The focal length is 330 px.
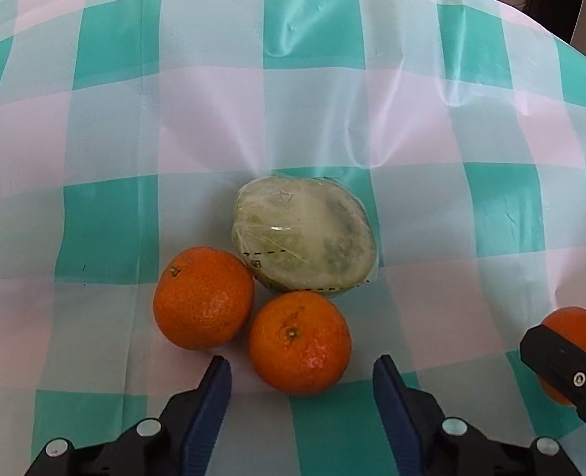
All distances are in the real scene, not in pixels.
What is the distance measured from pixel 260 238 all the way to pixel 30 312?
0.405 feet

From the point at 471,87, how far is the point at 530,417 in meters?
0.195

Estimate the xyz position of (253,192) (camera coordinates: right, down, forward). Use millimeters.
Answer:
(-17, -19, 136)

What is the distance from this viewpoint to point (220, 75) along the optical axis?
159mm

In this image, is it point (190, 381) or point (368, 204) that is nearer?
point (190, 381)

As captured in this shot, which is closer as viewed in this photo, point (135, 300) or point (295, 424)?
point (295, 424)

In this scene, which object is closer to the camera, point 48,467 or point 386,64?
point 48,467

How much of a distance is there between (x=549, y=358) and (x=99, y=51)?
266mm

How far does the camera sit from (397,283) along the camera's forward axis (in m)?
0.162

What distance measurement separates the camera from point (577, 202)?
167 millimetres

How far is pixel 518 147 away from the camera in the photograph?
17.3 cm

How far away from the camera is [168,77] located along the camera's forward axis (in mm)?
154

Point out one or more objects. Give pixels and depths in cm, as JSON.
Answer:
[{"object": "held orange", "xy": [582, 324], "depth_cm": 9.8}]

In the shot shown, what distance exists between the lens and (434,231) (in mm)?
169

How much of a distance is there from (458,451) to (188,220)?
0.496ft

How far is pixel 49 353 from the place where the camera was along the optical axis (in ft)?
0.382

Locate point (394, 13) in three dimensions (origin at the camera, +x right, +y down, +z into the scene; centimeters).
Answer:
(5.9, -13.9, 16.1)

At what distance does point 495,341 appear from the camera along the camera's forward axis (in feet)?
0.470
